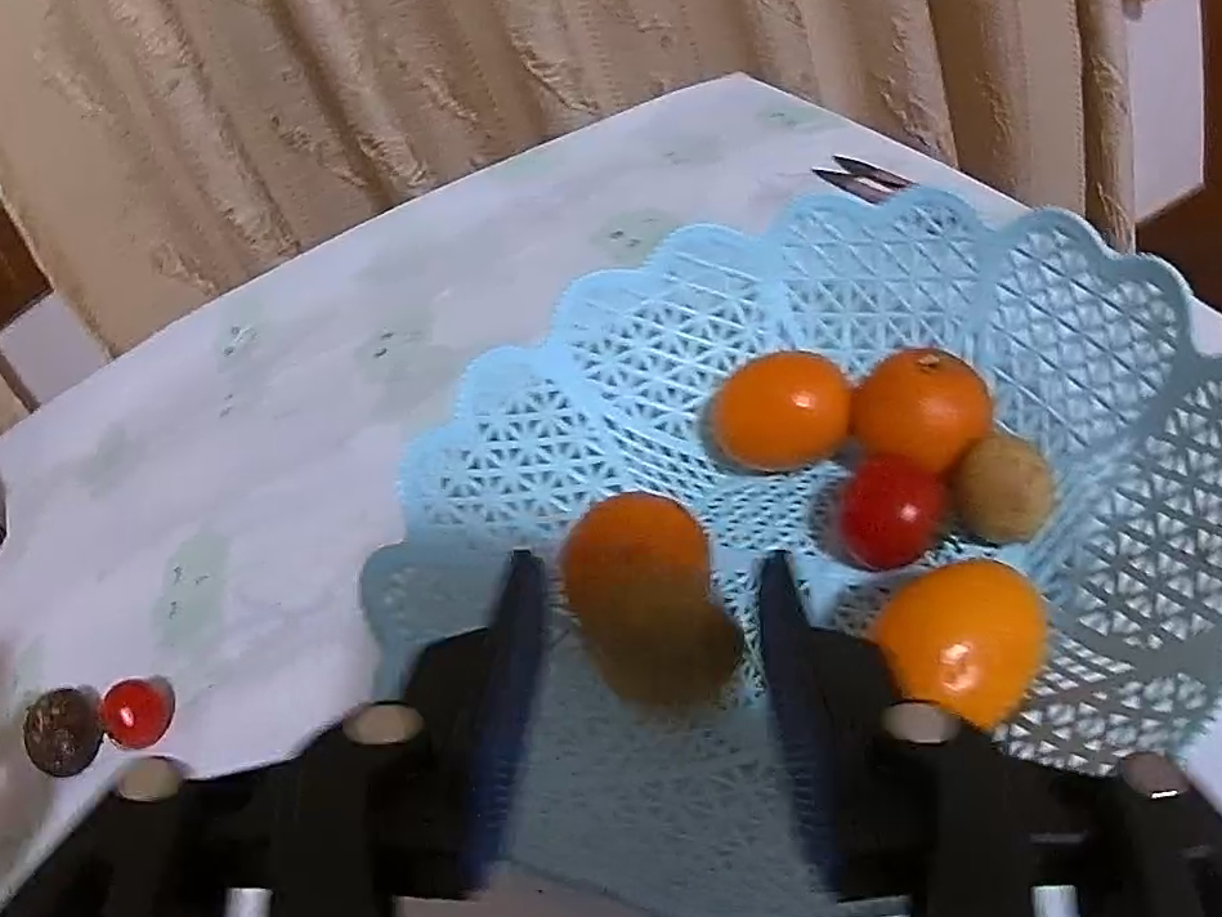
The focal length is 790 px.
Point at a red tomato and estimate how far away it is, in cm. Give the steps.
Position in the image: (891, 513)
Opposite edges: (864, 565), (914, 465)
Size in pixels = sqrt((914 - 864)^2 + (565 - 465)^2) = 112 px
Physical size ≈ 2.7 cm
Distance from the camera = focal length * physical size / size in pixels = 790 * 2.7 / 112 = 19.0 cm
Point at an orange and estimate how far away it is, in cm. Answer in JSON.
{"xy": [962, 635], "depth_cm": 14.1}
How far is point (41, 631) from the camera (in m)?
0.30
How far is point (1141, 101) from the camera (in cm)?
102.1
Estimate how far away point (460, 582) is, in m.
0.19
